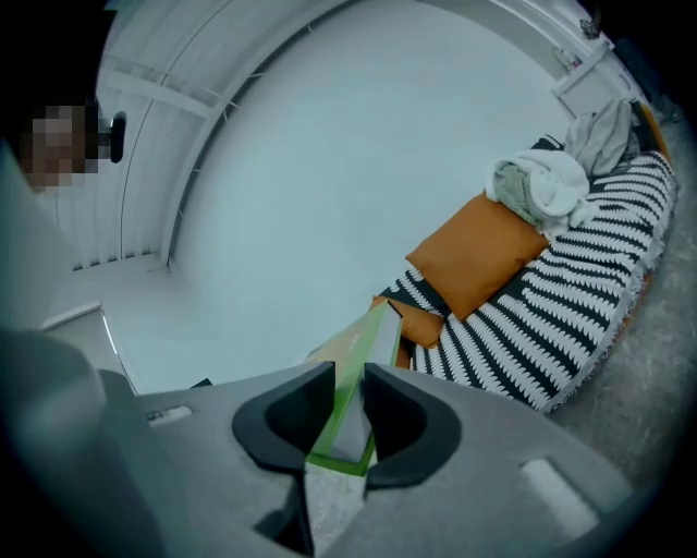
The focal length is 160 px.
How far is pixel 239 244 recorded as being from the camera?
1.146 metres

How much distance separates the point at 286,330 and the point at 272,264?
51.0 centimetres

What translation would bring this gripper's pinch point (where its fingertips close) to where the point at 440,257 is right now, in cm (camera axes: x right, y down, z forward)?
(36.6, -14.3, 50.5)

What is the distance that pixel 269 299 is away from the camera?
1162 mm

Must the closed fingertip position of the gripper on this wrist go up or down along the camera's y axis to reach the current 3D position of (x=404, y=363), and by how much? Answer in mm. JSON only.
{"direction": "down", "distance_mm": 317}

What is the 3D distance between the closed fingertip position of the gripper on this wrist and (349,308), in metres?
0.894

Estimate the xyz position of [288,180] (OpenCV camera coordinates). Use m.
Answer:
(-0.404, -0.641, 0.926)

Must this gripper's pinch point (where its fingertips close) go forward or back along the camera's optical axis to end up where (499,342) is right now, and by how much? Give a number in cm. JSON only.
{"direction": "forward", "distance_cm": 25.7}

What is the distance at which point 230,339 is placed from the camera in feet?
4.760

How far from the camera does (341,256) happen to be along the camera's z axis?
936 mm

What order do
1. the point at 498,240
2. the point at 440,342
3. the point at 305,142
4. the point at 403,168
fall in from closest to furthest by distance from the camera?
1. the point at 498,240
2. the point at 440,342
3. the point at 403,168
4. the point at 305,142

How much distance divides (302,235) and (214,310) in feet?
4.475

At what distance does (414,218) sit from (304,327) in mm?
985

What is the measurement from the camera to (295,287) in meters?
1.073

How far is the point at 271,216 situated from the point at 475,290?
3.967ft

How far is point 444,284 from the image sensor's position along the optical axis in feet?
1.989

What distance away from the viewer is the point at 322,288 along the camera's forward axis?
1015mm

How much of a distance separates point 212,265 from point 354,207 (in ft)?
4.676

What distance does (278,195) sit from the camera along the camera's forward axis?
0.969 m

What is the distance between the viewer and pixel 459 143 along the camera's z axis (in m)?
0.611

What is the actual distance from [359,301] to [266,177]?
105.9cm

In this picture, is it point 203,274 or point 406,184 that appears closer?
point 406,184

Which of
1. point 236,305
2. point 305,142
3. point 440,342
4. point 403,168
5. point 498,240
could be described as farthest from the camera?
point 236,305

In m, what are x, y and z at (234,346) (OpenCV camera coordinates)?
(-1.221, 0.691, 1.454)

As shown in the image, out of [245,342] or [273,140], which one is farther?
[245,342]

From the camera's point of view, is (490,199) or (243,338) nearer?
(490,199)

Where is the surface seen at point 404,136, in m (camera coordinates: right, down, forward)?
(0.282, -0.757, 0.685)
